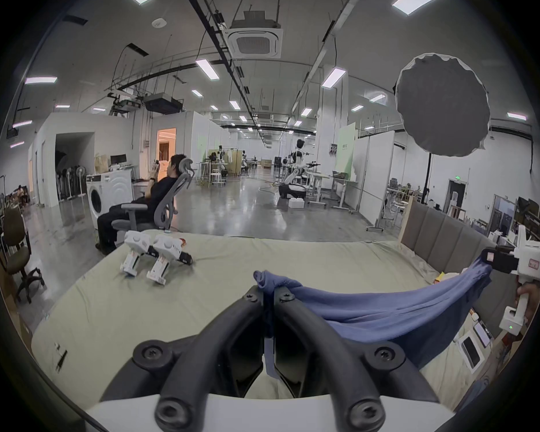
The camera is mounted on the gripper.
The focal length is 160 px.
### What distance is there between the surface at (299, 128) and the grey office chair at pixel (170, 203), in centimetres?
Somewhere around 686.2 cm.

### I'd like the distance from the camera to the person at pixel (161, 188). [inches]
48.3 in.

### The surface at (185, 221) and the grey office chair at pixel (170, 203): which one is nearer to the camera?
The grey office chair at pixel (170, 203) is closest.

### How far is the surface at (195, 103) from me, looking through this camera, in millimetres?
Approximately 5639 mm.

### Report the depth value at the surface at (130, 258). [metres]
Estimated at 0.543 m.

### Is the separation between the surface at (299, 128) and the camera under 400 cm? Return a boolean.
False

